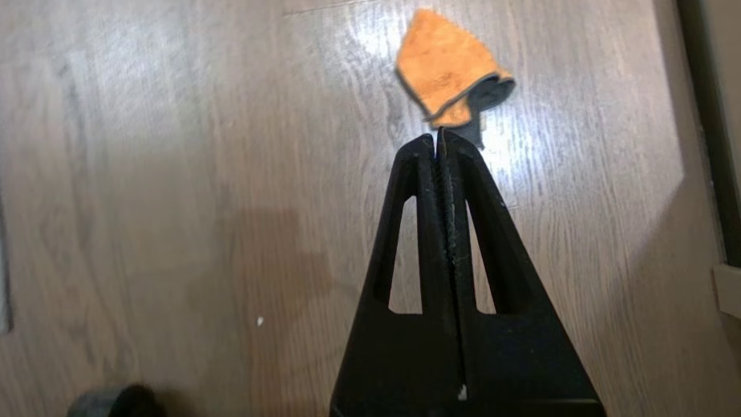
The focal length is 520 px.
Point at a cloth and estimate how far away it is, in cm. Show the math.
Pixel: (443, 67)
Edges: (397, 50), (499, 104)
Apparent size = √((499 - 397)² + (104 - 50)²) = 115 px
True size ≈ 14.9 cm
Depth = focal length × true size / apparent size = 520 × 14.9 / 115 = 67.4 cm
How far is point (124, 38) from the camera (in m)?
0.666
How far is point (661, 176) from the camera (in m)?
0.671
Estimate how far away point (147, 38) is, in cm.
66.7
